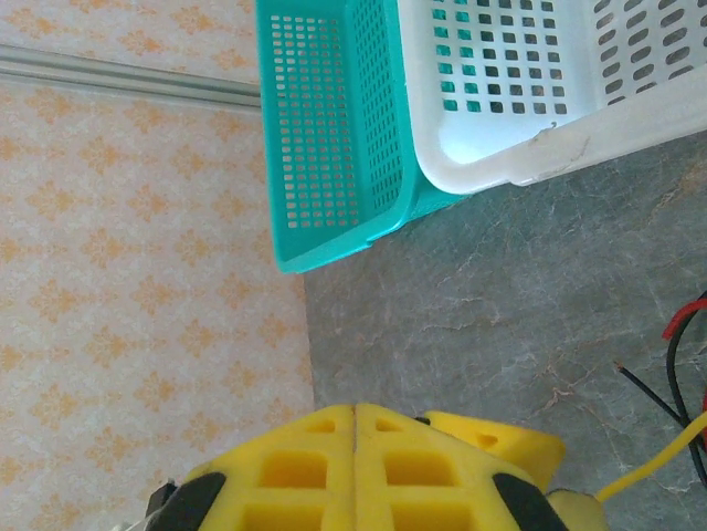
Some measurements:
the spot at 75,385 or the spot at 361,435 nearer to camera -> the spot at 361,435
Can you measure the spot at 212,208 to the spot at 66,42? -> 29.4cm
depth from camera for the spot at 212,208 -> 71.0cm
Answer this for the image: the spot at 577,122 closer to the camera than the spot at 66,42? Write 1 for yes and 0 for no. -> 1
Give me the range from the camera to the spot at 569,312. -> 27.2cm
